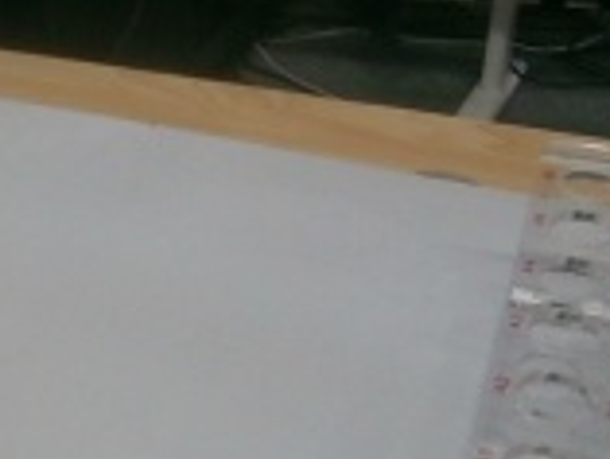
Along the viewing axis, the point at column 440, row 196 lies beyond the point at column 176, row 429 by 12.0 centimetres.
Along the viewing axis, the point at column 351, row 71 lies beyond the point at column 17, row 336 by 162.8 centimetres.
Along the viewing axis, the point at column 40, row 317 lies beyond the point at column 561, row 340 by 10.3 centimetres.
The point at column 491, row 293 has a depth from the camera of 34.9 centimetres.
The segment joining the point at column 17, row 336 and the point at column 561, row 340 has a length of 20.1 centimetres.
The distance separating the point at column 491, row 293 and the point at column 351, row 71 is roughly 164.4 centimetres.
